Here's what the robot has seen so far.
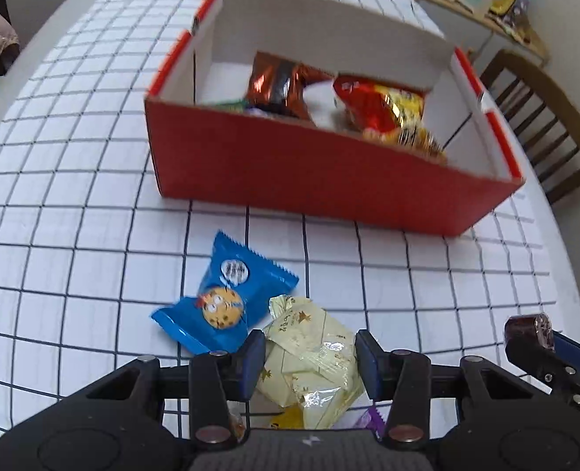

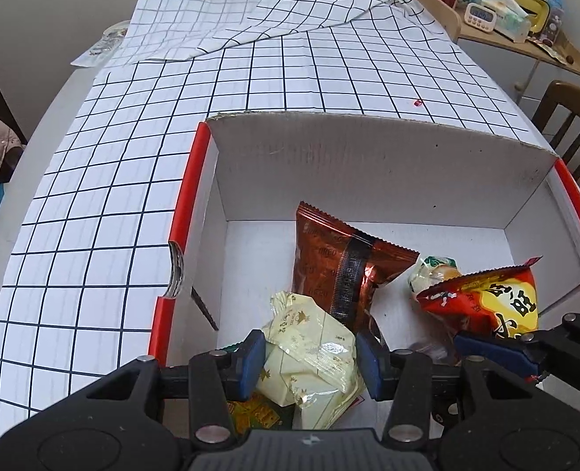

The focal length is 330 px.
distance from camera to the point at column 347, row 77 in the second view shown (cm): 43.3
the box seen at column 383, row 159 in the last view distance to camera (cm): 22.8
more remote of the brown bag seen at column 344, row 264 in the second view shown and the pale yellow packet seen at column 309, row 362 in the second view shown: brown bag
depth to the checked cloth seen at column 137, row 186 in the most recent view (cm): 31.3
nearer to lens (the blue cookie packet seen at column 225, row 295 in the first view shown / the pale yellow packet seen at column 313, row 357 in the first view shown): pale yellow packet
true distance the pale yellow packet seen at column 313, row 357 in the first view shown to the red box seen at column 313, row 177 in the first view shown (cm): 13.0
